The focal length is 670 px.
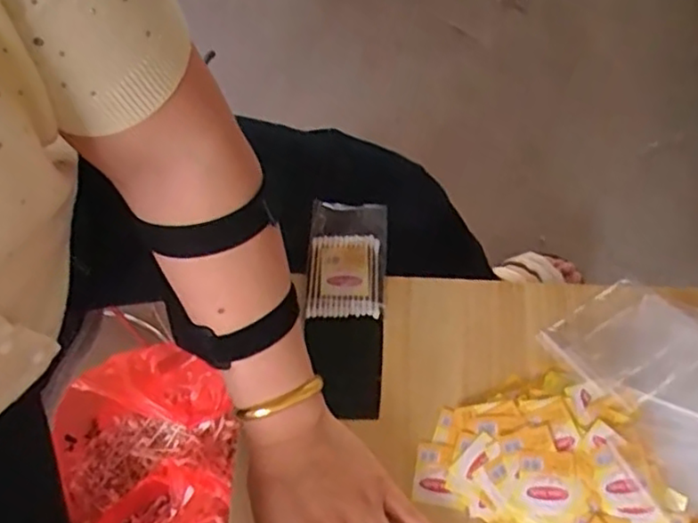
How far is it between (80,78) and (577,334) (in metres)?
0.414

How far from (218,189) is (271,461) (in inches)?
7.67

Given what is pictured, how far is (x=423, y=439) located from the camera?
1.621ft

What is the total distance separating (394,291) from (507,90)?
923 mm

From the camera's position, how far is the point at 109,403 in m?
0.887

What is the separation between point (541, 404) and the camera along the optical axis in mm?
499

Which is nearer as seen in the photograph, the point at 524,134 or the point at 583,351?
the point at 583,351

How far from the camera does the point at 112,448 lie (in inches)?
34.45

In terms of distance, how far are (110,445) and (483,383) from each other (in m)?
0.573

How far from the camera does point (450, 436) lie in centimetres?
49.4

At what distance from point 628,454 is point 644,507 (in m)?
0.036

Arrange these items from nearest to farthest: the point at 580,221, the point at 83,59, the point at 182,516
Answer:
1. the point at 83,59
2. the point at 182,516
3. the point at 580,221

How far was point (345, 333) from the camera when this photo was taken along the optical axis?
0.531 meters

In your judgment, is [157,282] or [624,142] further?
[624,142]

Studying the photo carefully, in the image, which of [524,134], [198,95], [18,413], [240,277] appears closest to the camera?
[198,95]

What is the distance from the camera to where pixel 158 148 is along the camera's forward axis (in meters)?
0.339

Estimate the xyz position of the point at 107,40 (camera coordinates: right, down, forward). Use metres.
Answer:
(-0.102, -0.093, 0.282)

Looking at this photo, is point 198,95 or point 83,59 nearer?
point 83,59

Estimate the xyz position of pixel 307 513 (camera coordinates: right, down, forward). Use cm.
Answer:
(-2.7, 16.7, 44.3)

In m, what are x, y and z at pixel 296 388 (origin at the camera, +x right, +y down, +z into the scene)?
(-0.035, 0.085, 0.446)

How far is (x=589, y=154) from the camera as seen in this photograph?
4.127 feet

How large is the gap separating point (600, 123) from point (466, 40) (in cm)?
32.6

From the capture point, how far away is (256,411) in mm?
440
